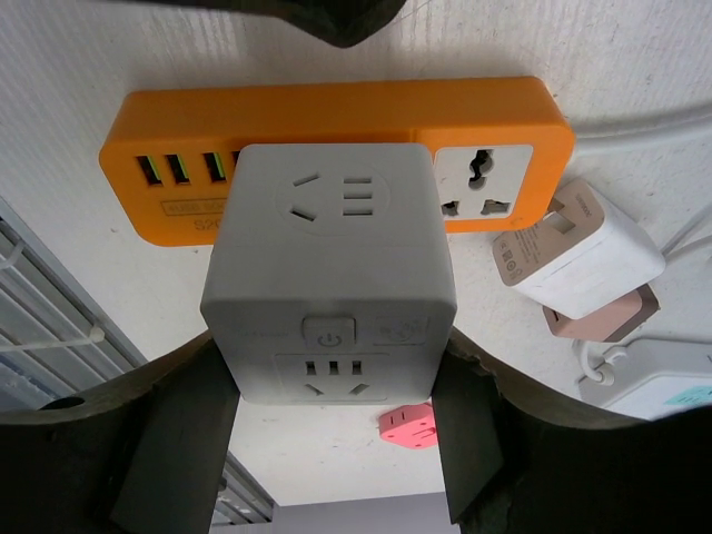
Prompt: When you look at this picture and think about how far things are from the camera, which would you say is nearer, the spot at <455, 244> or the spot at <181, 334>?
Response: the spot at <455, 244>

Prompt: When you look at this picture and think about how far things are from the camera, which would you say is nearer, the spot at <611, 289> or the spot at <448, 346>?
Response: the spot at <448, 346>

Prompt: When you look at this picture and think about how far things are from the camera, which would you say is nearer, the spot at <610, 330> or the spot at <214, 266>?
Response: the spot at <214, 266>

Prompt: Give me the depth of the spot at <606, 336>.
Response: 10.0 inches

